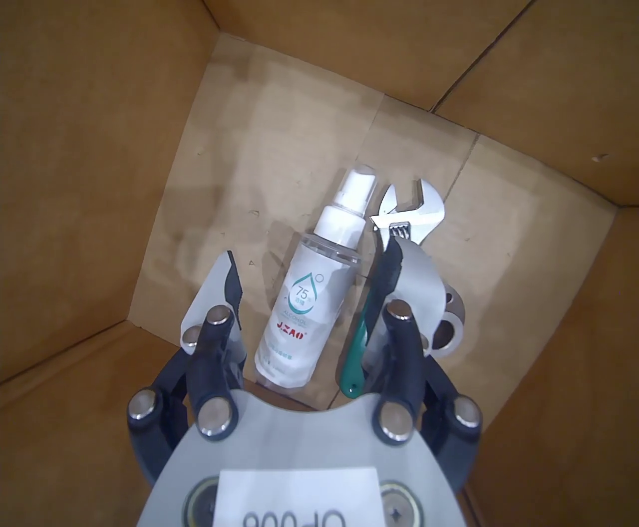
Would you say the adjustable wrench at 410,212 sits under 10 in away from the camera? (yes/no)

Yes

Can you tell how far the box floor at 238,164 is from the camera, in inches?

6.3

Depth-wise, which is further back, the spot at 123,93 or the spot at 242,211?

spot at 242,211

